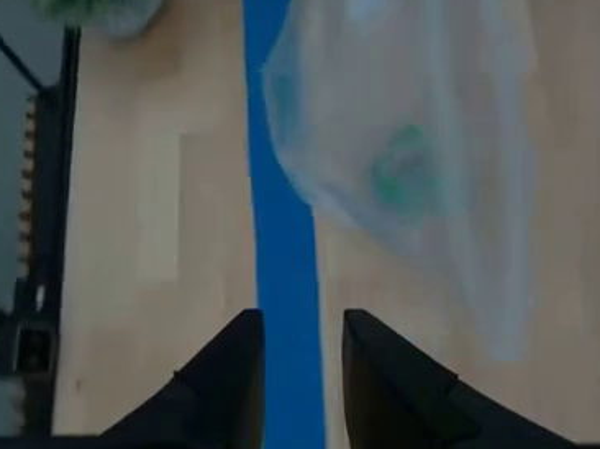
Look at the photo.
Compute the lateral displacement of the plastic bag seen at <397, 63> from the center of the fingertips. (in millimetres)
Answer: 119 right
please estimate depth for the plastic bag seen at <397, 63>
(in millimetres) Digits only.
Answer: 447
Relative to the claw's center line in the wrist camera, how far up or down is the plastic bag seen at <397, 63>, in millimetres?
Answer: 38 up
